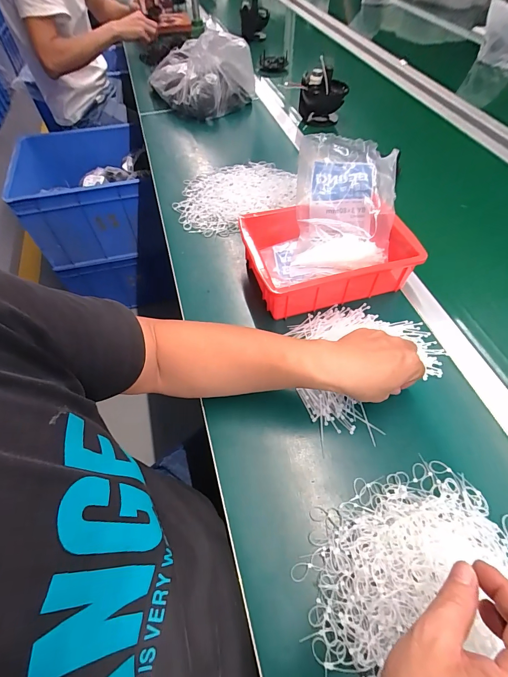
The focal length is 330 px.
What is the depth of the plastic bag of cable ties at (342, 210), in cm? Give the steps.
Edge pixels: (322, 133), (322, 277)
Real span ≈ 23.1 cm
Apparent span = 277 − 133 = 144 px
Depth = focal length × real span / apparent span = 330 × 23.1 / 144 = 52.9 cm
